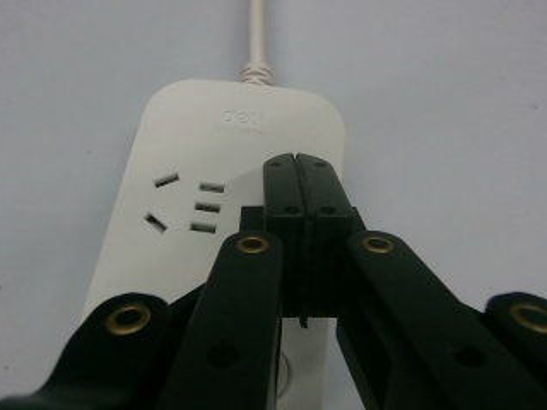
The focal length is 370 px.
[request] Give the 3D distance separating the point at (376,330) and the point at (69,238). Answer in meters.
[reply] About 0.124 m.
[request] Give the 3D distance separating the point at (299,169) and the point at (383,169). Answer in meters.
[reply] About 0.065 m.
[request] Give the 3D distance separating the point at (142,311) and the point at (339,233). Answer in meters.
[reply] About 0.043 m.
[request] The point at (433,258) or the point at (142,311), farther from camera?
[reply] The point at (433,258) is farther.
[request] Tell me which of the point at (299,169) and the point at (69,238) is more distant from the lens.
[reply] The point at (69,238) is the farther one.
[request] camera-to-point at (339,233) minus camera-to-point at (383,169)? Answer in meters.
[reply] Looks like -0.071 m.
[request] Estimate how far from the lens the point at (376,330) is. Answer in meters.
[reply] I'd say 0.065 m.
